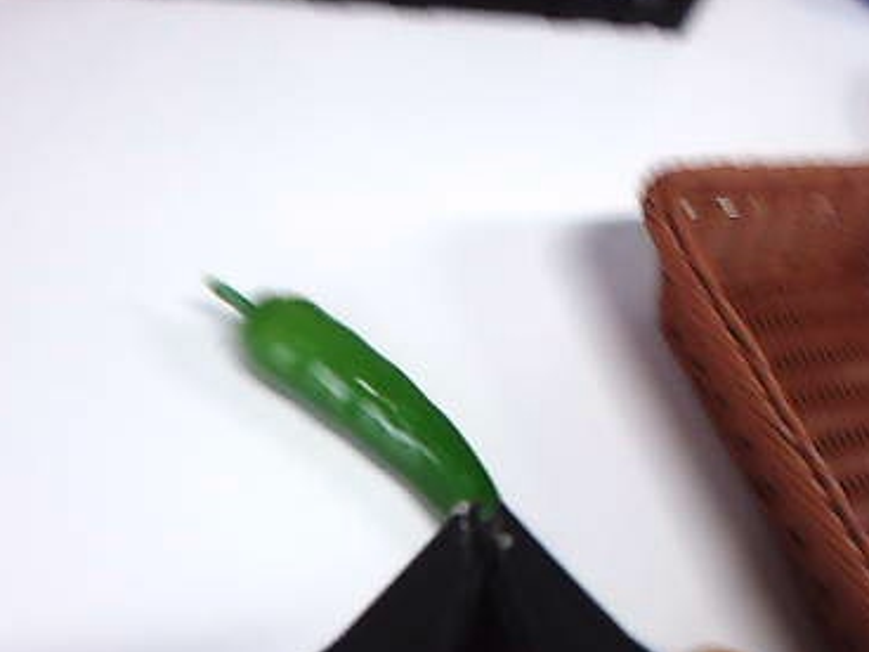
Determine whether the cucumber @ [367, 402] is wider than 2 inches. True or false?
False.
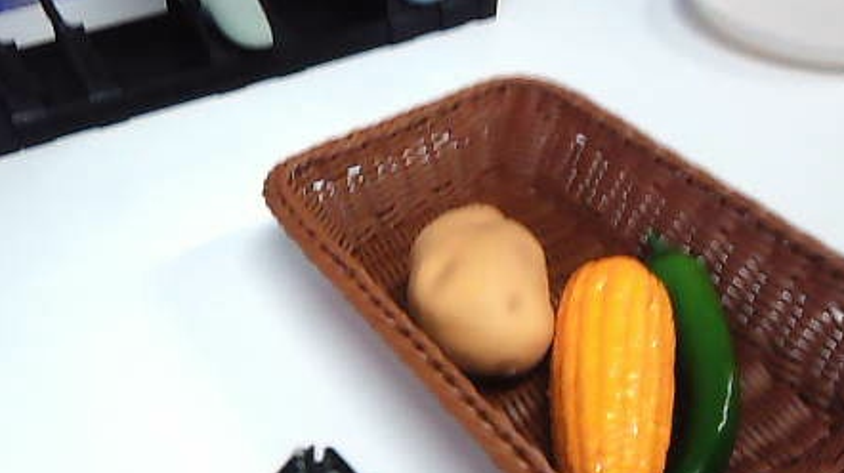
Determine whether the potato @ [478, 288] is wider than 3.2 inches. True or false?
False.
